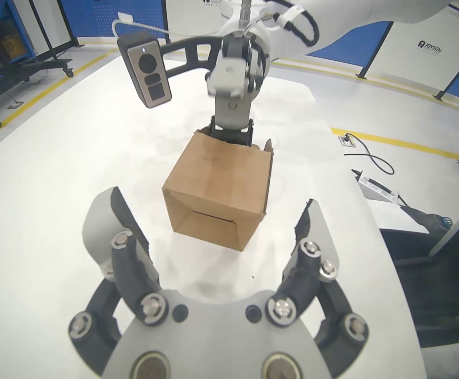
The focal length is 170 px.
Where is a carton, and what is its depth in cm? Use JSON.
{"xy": [218, 178], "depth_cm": 14.4}
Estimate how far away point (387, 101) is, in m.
2.047
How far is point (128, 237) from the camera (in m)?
0.077
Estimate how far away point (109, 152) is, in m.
0.256
